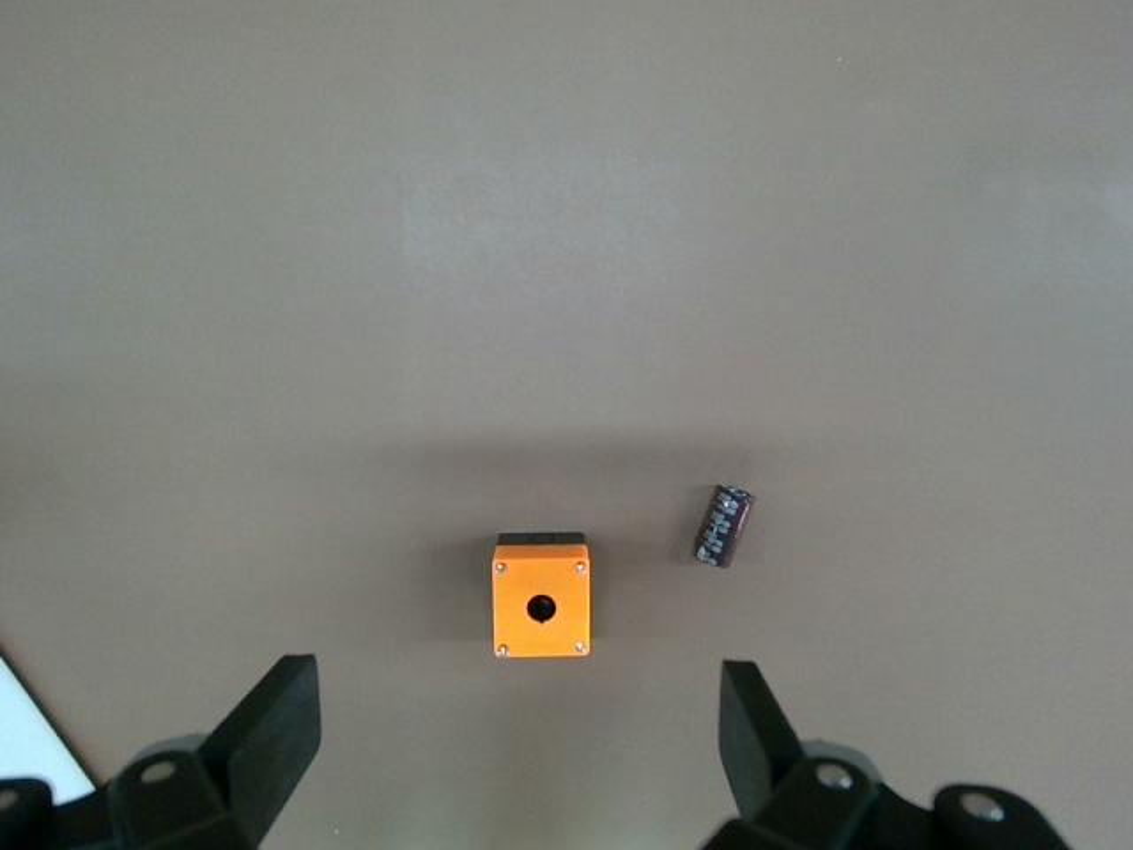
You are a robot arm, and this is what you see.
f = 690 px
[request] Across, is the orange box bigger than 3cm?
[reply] yes
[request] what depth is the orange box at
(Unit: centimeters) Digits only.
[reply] 50.5
